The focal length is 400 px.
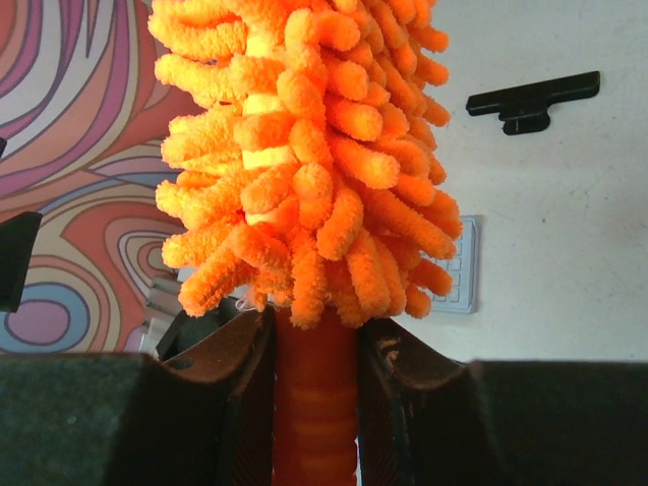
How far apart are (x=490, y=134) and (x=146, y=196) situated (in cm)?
49.3

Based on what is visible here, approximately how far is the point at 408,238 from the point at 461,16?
383mm

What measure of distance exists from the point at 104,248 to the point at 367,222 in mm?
566

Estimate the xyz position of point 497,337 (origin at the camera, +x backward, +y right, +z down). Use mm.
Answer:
(-317, 138, 74)

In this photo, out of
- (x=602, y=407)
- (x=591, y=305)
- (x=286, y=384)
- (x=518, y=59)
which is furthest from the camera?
(x=518, y=59)

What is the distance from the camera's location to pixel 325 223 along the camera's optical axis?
0.098 meters

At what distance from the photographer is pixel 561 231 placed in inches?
12.07

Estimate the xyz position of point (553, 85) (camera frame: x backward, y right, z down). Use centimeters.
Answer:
(-32.5, 18.6, -12.7)

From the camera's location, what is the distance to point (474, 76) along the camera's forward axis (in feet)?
1.239

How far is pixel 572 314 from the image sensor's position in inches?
11.42

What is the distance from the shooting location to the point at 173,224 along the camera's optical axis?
0.653 meters

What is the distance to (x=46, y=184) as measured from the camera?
51.1 cm

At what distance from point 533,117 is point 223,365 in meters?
0.342

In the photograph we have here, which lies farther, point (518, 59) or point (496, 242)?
point (518, 59)

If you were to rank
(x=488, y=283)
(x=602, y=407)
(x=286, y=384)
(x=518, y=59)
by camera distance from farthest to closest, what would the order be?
1. (x=518, y=59)
2. (x=488, y=283)
3. (x=286, y=384)
4. (x=602, y=407)

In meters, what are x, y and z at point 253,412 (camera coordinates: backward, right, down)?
(-0.072, -0.013, 0.030)

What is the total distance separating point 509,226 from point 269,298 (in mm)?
279

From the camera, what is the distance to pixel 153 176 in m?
0.619

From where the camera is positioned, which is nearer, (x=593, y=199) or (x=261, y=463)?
(x=261, y=463)

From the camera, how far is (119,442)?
0.031 meters

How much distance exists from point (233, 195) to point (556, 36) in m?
0.365

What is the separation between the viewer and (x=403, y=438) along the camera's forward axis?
5.5 cm

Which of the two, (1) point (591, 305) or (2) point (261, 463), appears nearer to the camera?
(2) point (261, 463)
